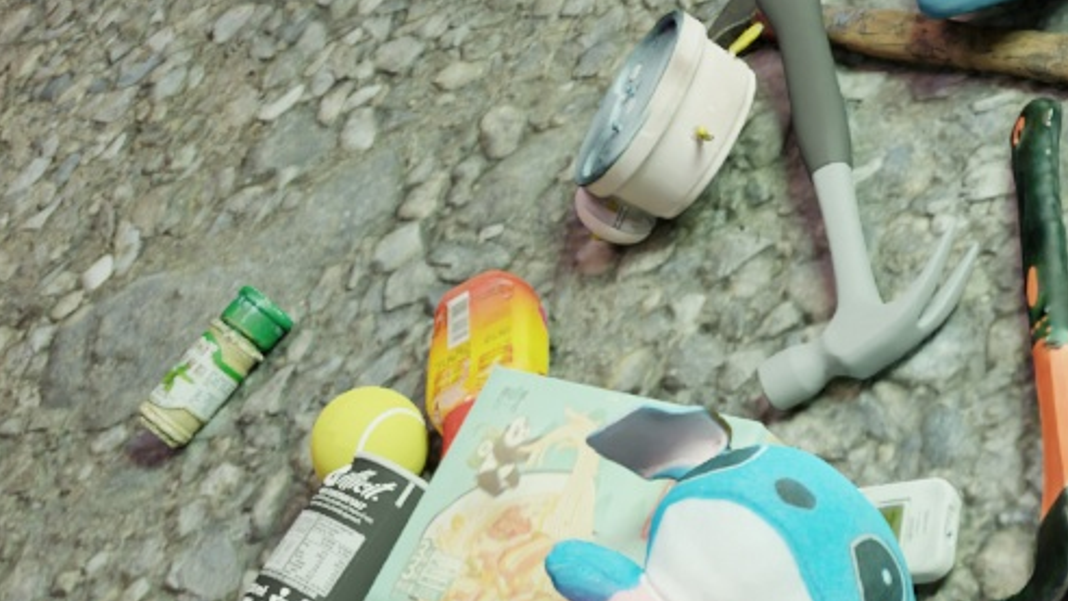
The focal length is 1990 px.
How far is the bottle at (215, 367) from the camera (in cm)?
127.9
